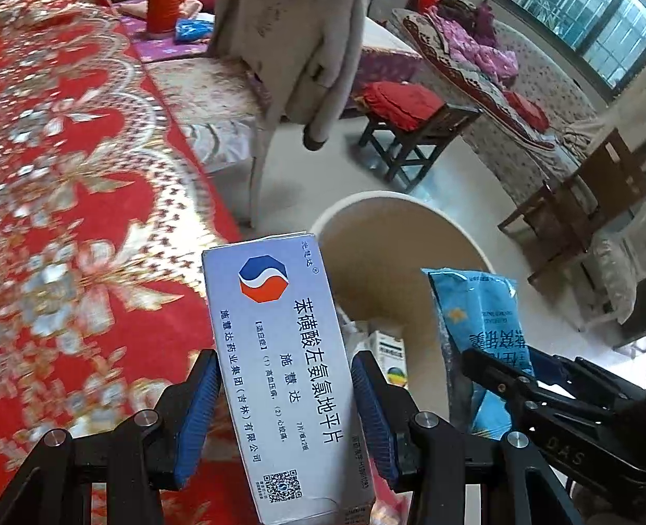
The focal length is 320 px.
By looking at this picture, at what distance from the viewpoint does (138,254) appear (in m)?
0.186

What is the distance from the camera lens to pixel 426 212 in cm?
37.4

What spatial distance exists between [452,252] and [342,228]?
0.152 m

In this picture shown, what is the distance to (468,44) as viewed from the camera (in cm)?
176.3

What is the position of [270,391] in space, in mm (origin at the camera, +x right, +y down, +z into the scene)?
(-18, 45, 104)

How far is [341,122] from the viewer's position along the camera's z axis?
1589mm

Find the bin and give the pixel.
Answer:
(400, 233)

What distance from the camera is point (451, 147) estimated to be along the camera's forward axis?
6.247 feet

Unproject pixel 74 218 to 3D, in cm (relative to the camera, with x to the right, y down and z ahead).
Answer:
(-17.6, -3.5, 17.9)

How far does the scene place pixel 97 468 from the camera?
0.171 ft

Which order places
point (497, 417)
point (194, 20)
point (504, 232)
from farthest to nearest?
point (504, 232)
point (194, 20)
point (497, 417)

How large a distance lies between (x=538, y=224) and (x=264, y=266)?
2.230 m

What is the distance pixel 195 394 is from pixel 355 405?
0.056 metres

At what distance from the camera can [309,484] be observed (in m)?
0.094

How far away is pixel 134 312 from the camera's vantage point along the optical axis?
16.8 centimetres

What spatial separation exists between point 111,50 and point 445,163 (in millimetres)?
1820

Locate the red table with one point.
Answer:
(4, 202)

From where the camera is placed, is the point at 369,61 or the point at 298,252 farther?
the point at 369,61

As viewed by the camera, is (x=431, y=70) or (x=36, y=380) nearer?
(x=36, y=380)

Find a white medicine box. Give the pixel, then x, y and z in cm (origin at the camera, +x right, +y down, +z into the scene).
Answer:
[285,374], at (-1.3, 3.9, 10.7)
